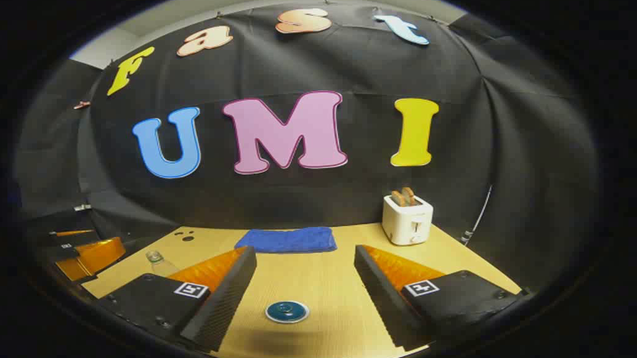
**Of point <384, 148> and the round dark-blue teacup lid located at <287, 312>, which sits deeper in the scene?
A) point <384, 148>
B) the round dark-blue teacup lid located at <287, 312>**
A

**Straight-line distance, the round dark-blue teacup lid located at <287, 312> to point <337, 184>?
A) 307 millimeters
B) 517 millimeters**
B

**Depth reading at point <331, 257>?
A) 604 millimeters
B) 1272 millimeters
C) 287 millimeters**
A

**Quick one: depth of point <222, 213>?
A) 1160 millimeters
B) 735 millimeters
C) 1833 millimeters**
B

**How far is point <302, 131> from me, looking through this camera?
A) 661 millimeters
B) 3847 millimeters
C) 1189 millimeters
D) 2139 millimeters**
A

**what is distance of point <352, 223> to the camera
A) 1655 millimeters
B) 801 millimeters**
B

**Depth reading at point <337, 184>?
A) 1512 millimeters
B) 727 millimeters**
B

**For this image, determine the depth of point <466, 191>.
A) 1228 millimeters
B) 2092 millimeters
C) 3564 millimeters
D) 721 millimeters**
D

